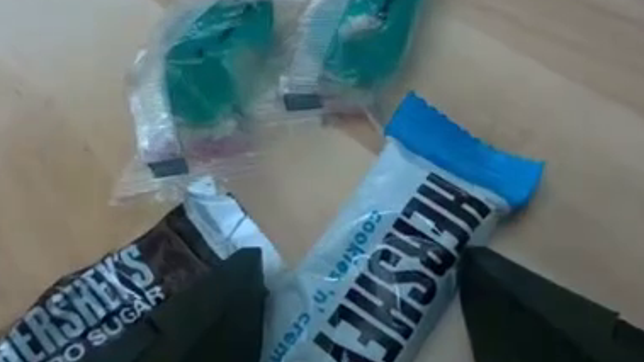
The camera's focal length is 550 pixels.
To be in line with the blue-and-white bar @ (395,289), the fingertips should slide 4 millimeters right.
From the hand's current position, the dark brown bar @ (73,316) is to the left.
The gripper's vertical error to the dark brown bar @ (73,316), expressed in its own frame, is 6 millimeters down.
